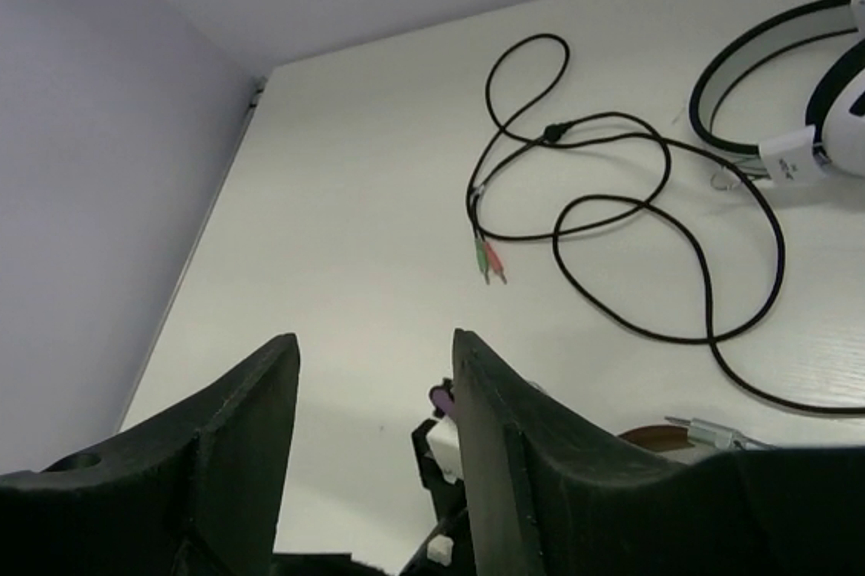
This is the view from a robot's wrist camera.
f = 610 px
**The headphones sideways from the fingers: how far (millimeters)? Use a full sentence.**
The sideways correction needed to align the end effector with the headphones is 285 mm to the right.

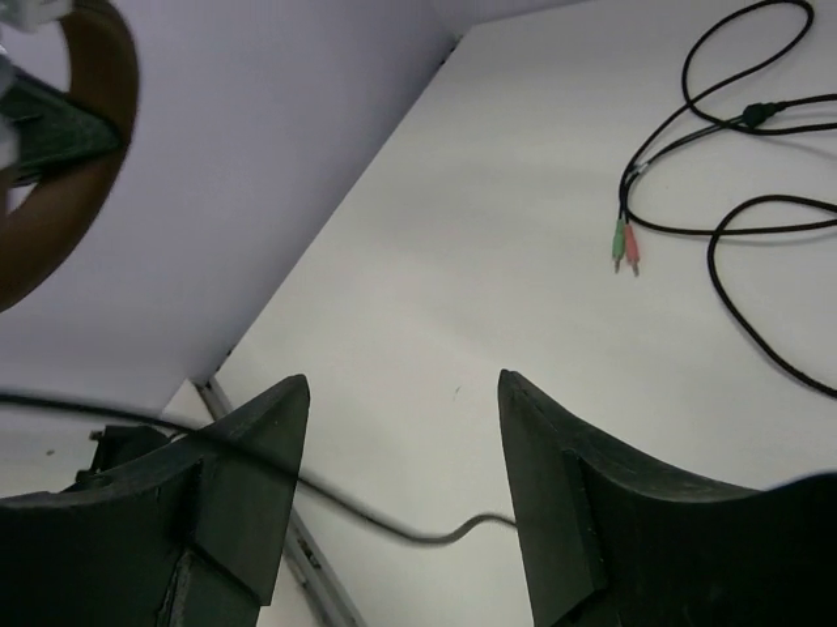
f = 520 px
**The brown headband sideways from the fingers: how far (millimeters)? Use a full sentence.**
The sideways correction needed to align the end effector with the brown headband is 190 mm to the left.

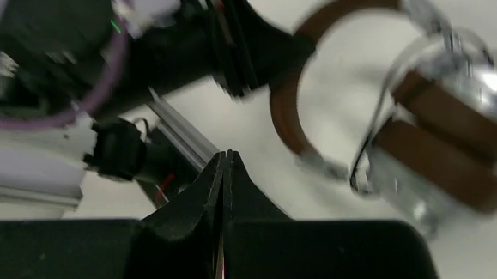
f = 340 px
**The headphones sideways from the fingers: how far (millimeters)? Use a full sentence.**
The sideways correction needed to align the end effector with the headphones is 110 mm to the right.

